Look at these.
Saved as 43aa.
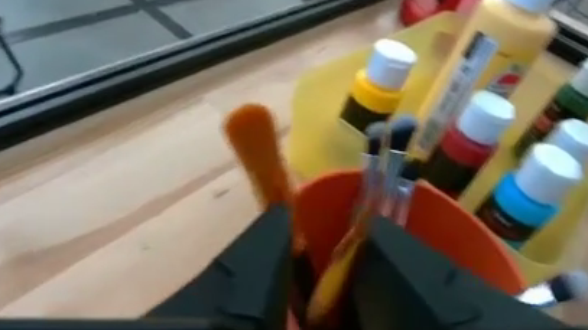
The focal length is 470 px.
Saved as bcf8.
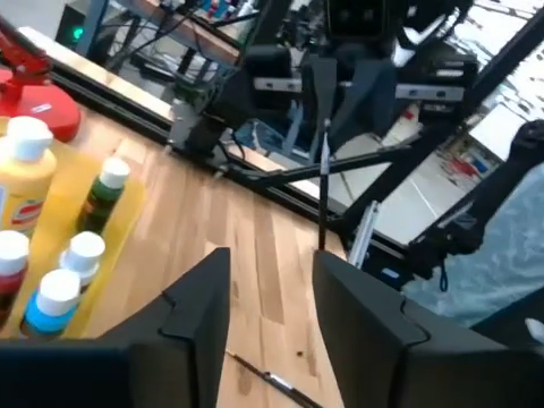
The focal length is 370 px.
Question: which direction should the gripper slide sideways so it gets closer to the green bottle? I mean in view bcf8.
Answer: left

